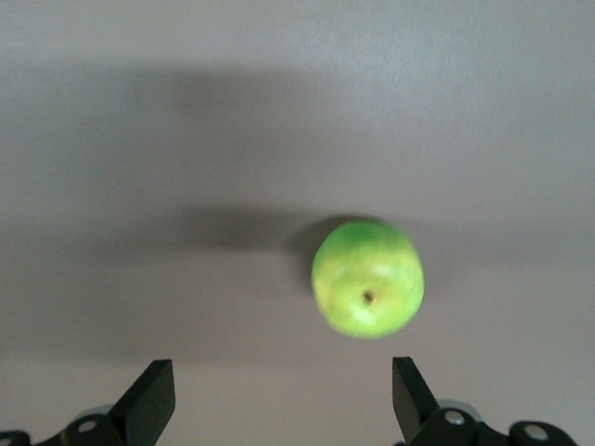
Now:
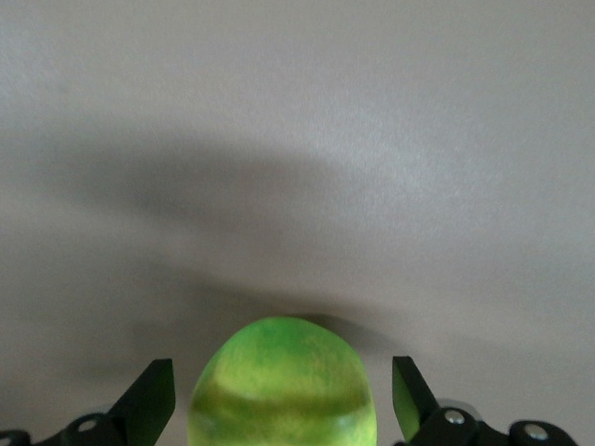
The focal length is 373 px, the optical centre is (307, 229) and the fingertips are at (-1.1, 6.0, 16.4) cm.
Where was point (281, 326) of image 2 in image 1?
[356, 226]
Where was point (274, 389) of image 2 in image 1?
[363, 256]
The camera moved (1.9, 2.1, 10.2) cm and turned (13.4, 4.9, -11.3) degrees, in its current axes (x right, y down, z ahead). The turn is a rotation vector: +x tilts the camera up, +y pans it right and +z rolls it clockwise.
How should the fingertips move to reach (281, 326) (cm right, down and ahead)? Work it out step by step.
Same point in image 1: (356, 226)
Lens distortion: small
Without the rotation = (356, 226) rotated by (-13.4, -4.9, 11.3) degrees = (316, 321)
Disparity in x = 316 - 281 = 35 px
Pixels from centre = 316 - 307 = 9 px
Depth = (focal length · move right - pixels from centre · move ahead) / disparity = (373 · 1.9 - 9 · 10.2) / 35 = (708.7 - 91.8) / 35 = 616.9 / 35 = 17.6 cm
Right of the camera = (x - centre x) · depth / focal length = (281 - 307) · 17.6 / 373 = -1.2 cm
Down from the camera = (y - centre y) · depth / focal length = (326 - 229) · 17.6 / 373 = 4.6 cm
Offset = (right, down, depth) - fingertips = (-1.2, 4.6, 17.6) - (-1.1, 6.0, 16.4) = (-0.1, -1.4, 1.2) cm
Between the fingers? maybe
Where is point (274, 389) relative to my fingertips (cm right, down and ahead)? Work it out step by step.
Same point in image 1: (363, 256)
Lens distortion: small
Without the rotation = (363, 256) rotated by (-13.4, -4.9, 11.3) degrees = (317, 354)
Disparity in x = 317 - 274 = 43 px
Pixels from centre = 317 - 307 = 10 px
Depth = (focal length · move right - pixels from centre · move ahead) / disparity = (373 · 1.9 - 10 · 10.2) / 43 = (708.7 - 102) / 43 = 606.7 / 43 = 14.1 cm
Right of the camera = (x - centre x) · depth / focal length = (274 - 307) · 14.1 / 373 = -1.2 cm
Down from the camera = (y - centre y) · depth / focal length = (389 - 229) · 14.1 / 373 = 6.0 cm
Offset = (right, down, depth) - fingertips = (-1.2, 6.0, 14.1) - (-1.1, 6.0, 16.4) = (-0.1, 0.0, -2.3) cm
Between the fingers? yes
